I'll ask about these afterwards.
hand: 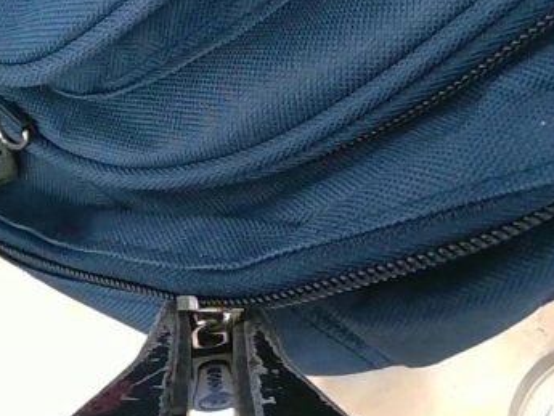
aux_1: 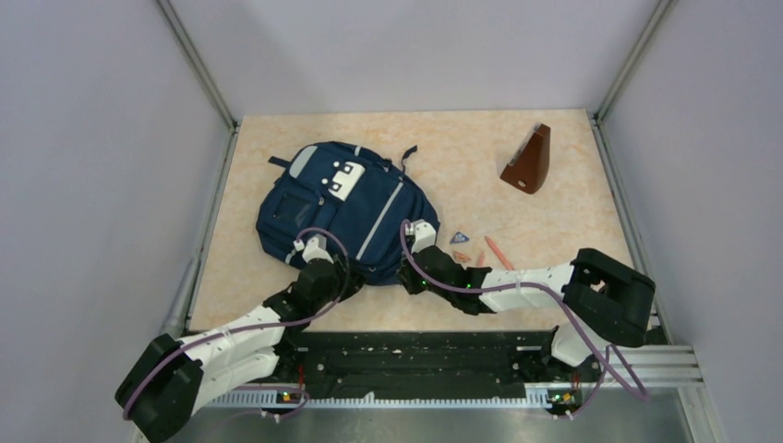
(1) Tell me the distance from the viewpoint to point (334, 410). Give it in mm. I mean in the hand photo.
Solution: about 90mm
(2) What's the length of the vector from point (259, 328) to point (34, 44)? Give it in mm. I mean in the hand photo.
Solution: about 70mm
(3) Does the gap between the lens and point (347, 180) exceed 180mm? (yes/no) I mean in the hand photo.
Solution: no
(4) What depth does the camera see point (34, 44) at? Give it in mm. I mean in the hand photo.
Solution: about 133mm
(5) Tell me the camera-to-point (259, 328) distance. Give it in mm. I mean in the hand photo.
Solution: about 127mm
